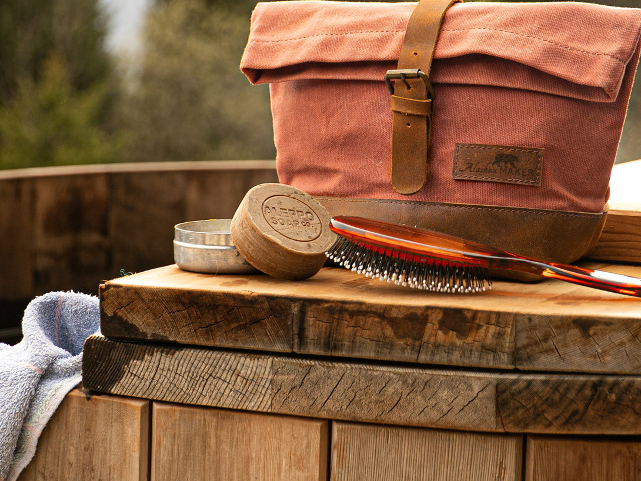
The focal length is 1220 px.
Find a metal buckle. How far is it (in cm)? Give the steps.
Location: (404, 78)
Edge pixels: (384, 75), (430, 83)
Size in the image = √((430 − 384)² + (83 − 75)²) = 47 px
Real size ≈ 3.2 cm
Depth = focal length × real size ÷ size in the image = 1220 × 3.2 ÷ 47 = 83.1 cm
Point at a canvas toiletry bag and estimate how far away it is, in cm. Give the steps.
Location: (452, 112)
Edge pixels: (246, 75), (618, 137)
Size in the image = √((618 − 246)² + (137 − 75)²) = 377 px
Real size ≈ 26.2 cm
Depth = focal length × real size ÷ size in the image = 1220 × 26.2 ÷ 377 = 84.8 cm
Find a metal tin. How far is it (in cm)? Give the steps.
Location: (208, 247)
Edge pixels: (174, 234), (258, 271)
Size in the image = √((258 − 174)² + (271 − 234)²) = 92 px
Real size ≈ 6.3 cm
Depth = focal length × real size ÷ size in the image = 1220 × 6.3 ÷ 92 = 83.5 cm
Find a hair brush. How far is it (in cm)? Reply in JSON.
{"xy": [454, 261], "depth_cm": 78.4}
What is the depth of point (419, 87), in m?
0.844
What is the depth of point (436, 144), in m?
0.852
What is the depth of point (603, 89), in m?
0.810
